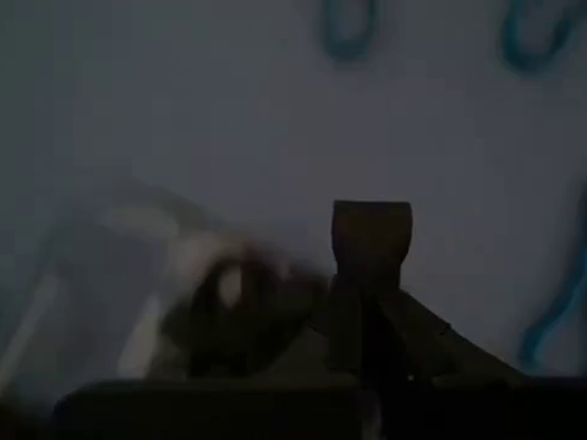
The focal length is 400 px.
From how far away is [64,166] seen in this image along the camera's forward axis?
0.899 ft

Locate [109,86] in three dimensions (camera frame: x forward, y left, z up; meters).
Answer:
(0.277, 0.122, 0.090)

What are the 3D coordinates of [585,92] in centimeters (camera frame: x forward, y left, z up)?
(25.9, -20.6, 9.0)

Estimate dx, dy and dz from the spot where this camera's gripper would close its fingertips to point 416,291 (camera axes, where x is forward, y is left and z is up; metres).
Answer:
(0.148, -0.061, -0.028)

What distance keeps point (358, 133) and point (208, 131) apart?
0.101 m

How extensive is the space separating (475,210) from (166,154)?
21.0 centimetres

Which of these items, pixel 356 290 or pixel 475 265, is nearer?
pixel 356 290

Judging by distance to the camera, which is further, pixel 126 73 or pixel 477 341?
pixel 126 73

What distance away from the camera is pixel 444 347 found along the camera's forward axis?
0.063 m

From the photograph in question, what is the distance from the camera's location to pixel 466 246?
256 millimetres

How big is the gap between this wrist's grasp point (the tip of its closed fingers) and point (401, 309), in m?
0.029

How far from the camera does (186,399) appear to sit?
36mm

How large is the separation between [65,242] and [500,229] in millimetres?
288

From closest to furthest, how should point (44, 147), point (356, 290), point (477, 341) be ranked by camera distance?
point (356, 290) < point (477, 341) < point (44, 147)

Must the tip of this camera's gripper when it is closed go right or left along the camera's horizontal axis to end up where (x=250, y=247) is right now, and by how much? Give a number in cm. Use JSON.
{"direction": "left", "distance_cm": 4.8}

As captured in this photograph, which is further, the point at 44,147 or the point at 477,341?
the point at 44,147

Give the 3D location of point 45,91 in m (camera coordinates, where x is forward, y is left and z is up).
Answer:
(0.279, 0.164, 0.086)

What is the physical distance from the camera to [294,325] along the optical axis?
236 millimetres

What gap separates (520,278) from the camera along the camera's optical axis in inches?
9.95

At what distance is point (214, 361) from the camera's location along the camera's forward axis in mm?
252

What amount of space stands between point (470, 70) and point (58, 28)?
28.2 cm

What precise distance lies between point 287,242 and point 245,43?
0.457 feet

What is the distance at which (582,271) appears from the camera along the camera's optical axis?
0.809 ft

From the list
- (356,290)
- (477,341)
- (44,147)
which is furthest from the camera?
(44,147)

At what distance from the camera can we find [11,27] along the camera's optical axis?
0.283 meters

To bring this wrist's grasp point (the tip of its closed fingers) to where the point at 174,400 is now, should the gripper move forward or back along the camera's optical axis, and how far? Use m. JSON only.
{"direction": "back", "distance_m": 0.072}

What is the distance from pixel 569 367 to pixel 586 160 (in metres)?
0.142
